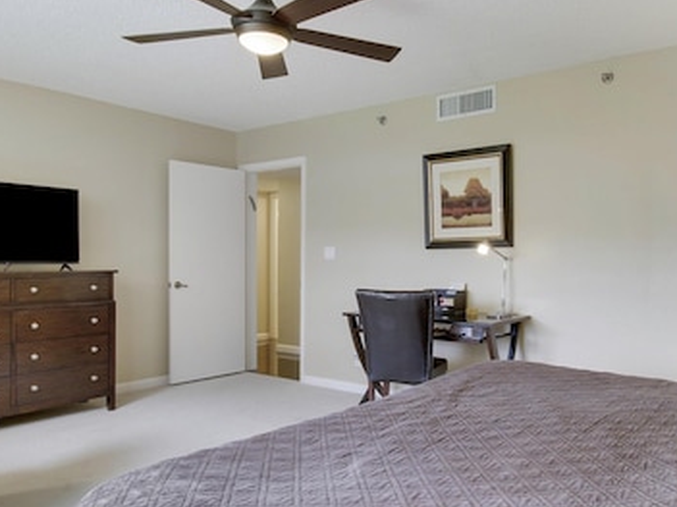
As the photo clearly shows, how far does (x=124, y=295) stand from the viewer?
4971 mm

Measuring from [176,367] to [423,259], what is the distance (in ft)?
8.02

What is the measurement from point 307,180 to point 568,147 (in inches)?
93.7

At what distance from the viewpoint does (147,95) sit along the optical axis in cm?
465

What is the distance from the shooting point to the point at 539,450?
1311mm

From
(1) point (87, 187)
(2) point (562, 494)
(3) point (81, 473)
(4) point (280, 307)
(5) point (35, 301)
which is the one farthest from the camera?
(4) point (280, 307)

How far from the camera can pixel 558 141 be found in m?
3.75

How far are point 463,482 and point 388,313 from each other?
230cm

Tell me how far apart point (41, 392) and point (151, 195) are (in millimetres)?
1910

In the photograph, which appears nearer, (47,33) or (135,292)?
(47,33)

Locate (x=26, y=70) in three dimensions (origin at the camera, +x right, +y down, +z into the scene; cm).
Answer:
(-212, -125, 414)

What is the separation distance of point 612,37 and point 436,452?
290 cm

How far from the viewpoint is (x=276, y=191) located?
748 centimetres

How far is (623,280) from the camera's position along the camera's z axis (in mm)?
3436

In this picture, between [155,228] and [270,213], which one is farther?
[270,213]

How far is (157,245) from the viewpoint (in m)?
5.19

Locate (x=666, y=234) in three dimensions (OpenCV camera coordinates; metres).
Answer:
(2.02, -0.12, 3.28)

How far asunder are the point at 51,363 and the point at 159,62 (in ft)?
7.08

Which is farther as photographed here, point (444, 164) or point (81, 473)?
point (444, 164)

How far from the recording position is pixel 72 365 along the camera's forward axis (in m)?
4.12

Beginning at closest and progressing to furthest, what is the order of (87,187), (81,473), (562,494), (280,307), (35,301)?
1. (562,494)
2. (81,473)
3. (35,301)
4. (87,187)
5. (280,307)

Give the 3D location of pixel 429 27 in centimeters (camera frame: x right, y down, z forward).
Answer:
(52, -127, 318)

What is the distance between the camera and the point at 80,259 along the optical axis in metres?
4.67
